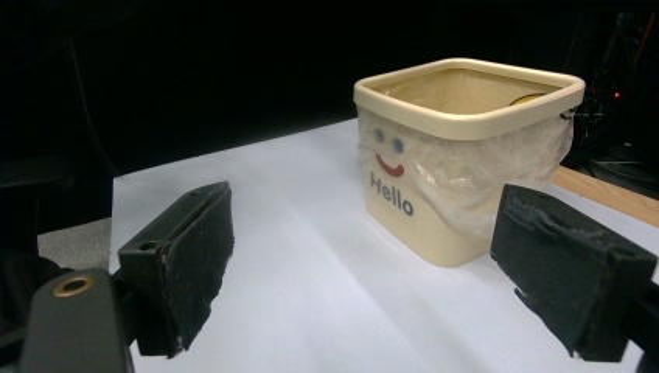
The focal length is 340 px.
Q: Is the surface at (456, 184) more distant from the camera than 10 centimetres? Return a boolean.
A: true
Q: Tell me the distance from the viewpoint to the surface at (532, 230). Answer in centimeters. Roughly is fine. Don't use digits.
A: eight centimetres
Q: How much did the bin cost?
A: The photo doesn't show what the bin cost, so I can't tell.
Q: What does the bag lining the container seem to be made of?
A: It seems to be made of thin, clear plastic.
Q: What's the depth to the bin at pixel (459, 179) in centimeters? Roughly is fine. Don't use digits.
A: twenty-six centimetres
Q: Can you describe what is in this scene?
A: A cream-colored bin with a smiling face and the word "Hello" on its side stands on a white surface. Two dark gripper fingers reach in from the left and right. The background is mostly black, with a small red light on the right.
